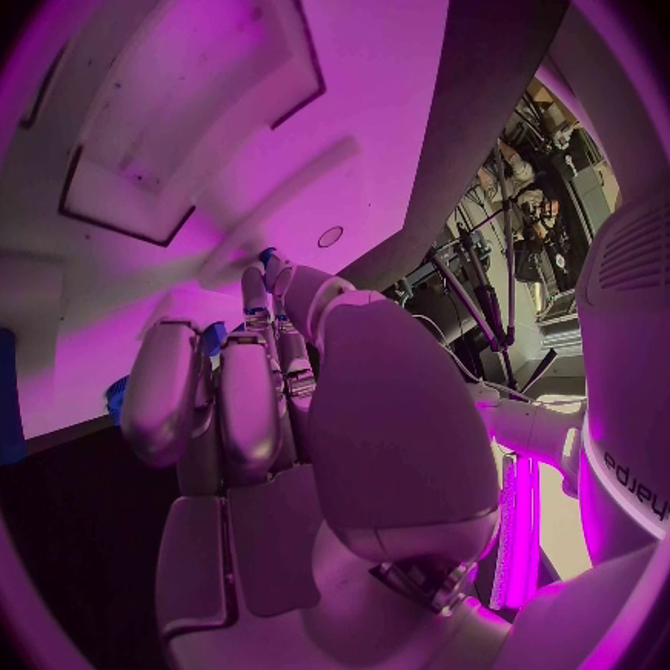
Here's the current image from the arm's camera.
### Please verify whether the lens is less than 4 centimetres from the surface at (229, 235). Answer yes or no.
no

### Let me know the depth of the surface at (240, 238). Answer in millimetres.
101 millimetres

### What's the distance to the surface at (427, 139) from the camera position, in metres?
0.112 metres

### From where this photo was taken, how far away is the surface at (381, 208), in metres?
0.168 metres

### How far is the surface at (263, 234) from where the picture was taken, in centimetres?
10.7 centimetres

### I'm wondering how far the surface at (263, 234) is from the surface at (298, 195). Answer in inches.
1.1 inches

